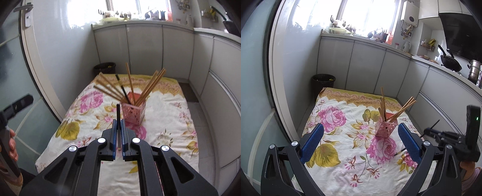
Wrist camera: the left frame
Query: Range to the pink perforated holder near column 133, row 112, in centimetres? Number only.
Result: 31.0
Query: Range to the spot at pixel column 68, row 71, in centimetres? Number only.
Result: 67.1
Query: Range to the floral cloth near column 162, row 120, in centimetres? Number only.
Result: 34.1
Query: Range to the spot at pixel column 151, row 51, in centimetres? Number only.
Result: 90.7
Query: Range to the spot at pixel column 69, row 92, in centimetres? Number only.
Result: 71.6
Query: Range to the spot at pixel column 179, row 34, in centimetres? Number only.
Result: 66.4
